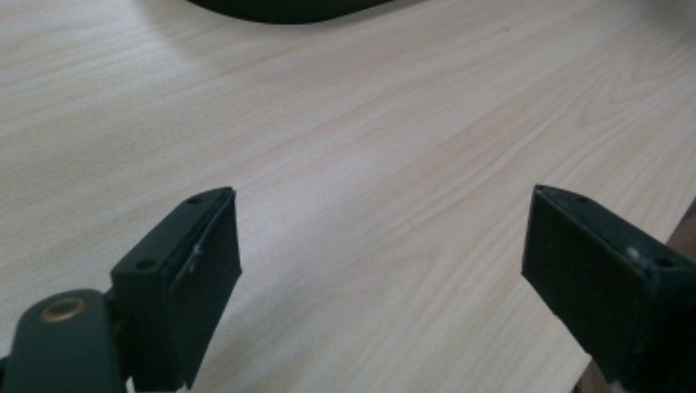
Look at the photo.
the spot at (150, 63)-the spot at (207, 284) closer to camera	The spot at (207, 284)
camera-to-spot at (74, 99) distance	6.2 in
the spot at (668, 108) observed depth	10.8 in
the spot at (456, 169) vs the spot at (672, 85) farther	The spot at (672, 85)
